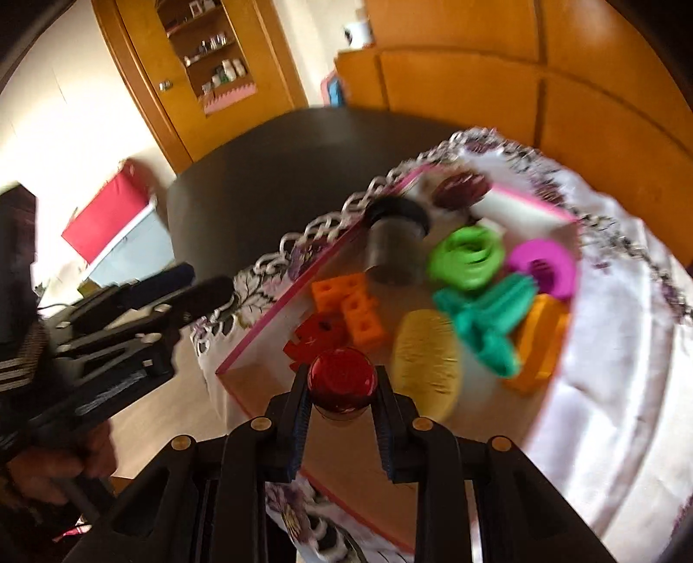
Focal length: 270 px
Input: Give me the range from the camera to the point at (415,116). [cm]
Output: roughly 46 centimetres
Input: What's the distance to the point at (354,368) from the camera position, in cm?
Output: roughly 11 centimetres
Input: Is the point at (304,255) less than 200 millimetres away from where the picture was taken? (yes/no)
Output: no
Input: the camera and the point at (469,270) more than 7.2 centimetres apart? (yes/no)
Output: yes
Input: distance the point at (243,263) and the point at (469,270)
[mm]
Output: roughly 234 millimetres
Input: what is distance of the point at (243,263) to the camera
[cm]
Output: roughly 29 centimetres
